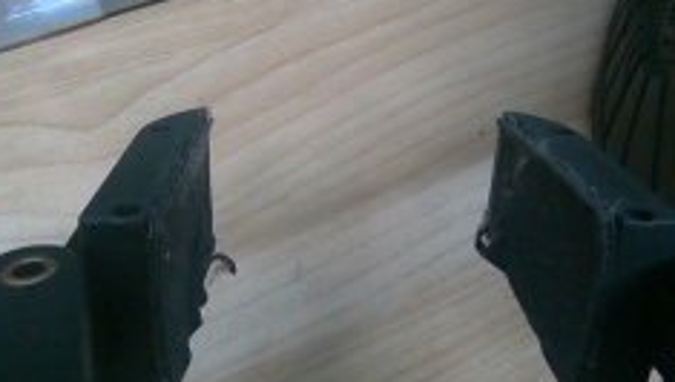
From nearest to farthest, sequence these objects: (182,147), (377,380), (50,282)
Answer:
1. (50,282)
2. (182,147)
3. (377,380)

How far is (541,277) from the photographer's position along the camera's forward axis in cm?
9.3

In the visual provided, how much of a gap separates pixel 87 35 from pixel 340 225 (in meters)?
0.09

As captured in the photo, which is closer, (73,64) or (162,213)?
(162,213)

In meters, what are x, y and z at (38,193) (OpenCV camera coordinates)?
(-0.076, 0.001, 0.153)

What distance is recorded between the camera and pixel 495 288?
14.9 centimetres

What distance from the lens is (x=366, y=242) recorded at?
0.15 metres

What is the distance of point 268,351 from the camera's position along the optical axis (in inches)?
5.51

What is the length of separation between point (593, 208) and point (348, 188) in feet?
0.28

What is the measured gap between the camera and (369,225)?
0.15 metres

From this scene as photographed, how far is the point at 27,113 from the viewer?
0.537ft

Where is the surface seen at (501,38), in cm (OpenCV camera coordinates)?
(4.8, -4.5, 18.3)

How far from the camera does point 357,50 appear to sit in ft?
0.58

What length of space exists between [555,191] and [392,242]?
0.07 m

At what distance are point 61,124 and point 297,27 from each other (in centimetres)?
7.2

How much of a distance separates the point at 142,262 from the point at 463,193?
103mm

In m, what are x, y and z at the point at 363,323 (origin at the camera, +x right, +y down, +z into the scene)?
(0.005, 0.029, 0.144)

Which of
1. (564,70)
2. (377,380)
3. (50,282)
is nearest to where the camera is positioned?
(50,282)

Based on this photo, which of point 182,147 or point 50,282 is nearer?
point 50,282

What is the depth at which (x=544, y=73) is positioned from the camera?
0.18 metres

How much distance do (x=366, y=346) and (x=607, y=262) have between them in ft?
0.24

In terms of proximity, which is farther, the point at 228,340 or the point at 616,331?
the point at 228,340

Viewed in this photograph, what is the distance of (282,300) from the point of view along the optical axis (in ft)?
0.48
